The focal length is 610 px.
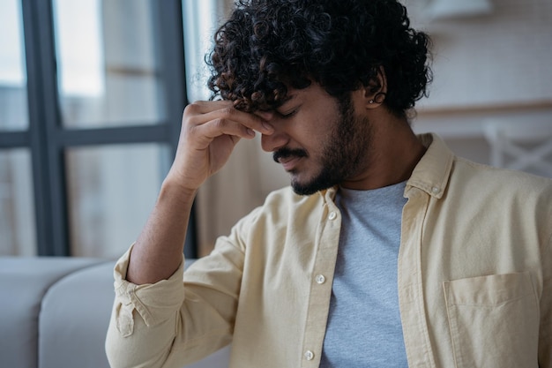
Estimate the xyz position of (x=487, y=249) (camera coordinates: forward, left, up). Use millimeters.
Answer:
(998, -347, -107)

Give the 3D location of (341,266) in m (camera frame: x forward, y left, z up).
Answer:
(1.14, -0.12, -0.15)

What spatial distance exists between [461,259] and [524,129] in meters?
3.12

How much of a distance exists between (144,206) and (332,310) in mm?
1908

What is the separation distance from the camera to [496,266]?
0.99 m

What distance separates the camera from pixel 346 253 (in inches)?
45.2

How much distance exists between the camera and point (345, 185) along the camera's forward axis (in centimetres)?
124

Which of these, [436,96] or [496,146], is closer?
[496,146]

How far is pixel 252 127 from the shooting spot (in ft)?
3.66

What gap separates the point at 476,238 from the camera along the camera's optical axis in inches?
39.7

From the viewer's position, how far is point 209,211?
13.3 feet

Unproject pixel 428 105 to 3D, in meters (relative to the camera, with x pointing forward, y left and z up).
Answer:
(4.59, -1.15, 0.59)

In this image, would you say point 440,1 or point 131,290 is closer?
point 131,290

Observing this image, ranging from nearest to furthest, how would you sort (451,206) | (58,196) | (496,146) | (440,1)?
(451,206) → (58,196) → (496,146) → (440,1)

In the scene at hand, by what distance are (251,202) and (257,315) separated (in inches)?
149

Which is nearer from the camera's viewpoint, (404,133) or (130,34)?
(404,133)

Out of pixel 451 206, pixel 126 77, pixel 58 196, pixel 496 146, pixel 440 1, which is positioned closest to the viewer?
pixel 451 206

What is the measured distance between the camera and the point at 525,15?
5.00m

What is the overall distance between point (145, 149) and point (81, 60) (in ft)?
1.57

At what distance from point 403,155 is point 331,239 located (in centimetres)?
22

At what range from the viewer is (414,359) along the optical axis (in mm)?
990

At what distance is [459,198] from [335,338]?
333 mm

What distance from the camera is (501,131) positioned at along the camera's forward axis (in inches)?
154
